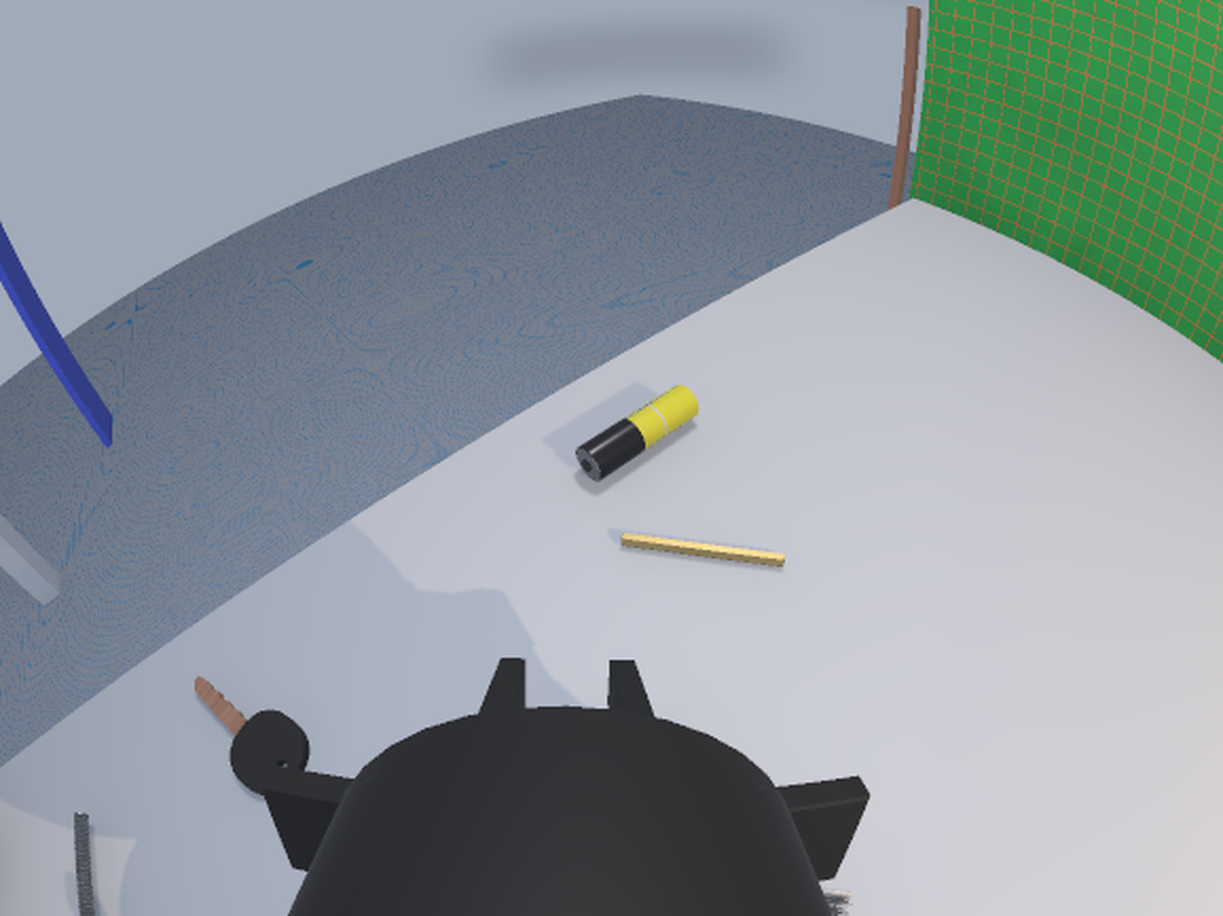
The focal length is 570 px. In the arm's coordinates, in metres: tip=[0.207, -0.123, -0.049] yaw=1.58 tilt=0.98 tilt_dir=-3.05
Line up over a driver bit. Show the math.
Driver bit: pixel (703, 551)
Spot straight below the gripper: (579, 719)
Gap right in the picture: about 0.038 m
Gap up in the picture: about 0.052 m
Picture right, in the arm's axes = (cos(yaw), sin(yaw)) = (cos(1.58), sin(1.58)) = (-0.009, 1.000)
Picture up, in the arm's axes = (-sin(yaw), cos(yaw)) = (-1.000, -0.009)
Move = gap right * picture right + gap up * picture up = 0.038 * (-0.009, 1.000) + 0.052 * (-1.000, -0.009) = (-0.052, 0.038) m
Goal = tip + move = (0.207, -0.123) + (-0.052, 0.038) = (0.155, -0.085) m
Length of the move = sqrt((-0.052)^2 + 0.038^2) = 0.064 m
Lined up already (within 0.02 m)? 0.064 >= 0.02, so no
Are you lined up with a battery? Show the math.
Battery: pixel (635, 432)
Spot straight below the gripper: (579, 719)
Gap right in the picture: about 0.021 m
Gap up in the picture: about 0.098 m
Picture right, in the arm's axes = (cos(yaw), sin(yaw)) = (cos(1.58), sin(1.58)) = (-0.009, 1.000)
Picture up, in the arm's axes = (-sin(yaw), cos(yaw)) = (-1.000, -0.009)
Move = gap right * picture right + gap up * picture up = 0.021 * (-0.009, 1.000) + 0.098 * (-1.000, -0.009) = (-0.098, 0.020) m
Goal = tip + move = (0.207, -0.123) + (-0.098, 0.020) = (0.109, -0.103) m
Length of the move = sqrt((-0.098)^2 + 0.020^2) = 0.100 m
Lined up (within 0.02 m)? 0.100 >= 0.02, so no
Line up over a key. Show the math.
Key: pixel (257, 739)
Spot straight below the gripper: (579, 719)
Gap right in the picture: about -0.098 m
Gap up in the picture: about -0.012 m
Picture right, in the arm's axes = (cos(yaw), sin(yaw)) = (cos(1.58), sin(1.58)) = (-0.009, 1.000)
Picture up, in the arm's axes = (-sin(yaw), cos(yaw)) = (-1.000, -0.009)
Move = gap right * picture right + gap up * picture up = -0.098 * (-0.009, 1.000) + (-0.012) * (-1.000, -0.009) = (0.013, -0.098) m
Goal = tip + move = (0.207, -0.123) + (0.013, -0.098) = (0.220, -0.221) m
Length of the move = sqrt(0.013^2 + (-0.098)^2) = 0.099 m
Lined up already (within 0.02 m)? 0.099 >= 0.02, so no
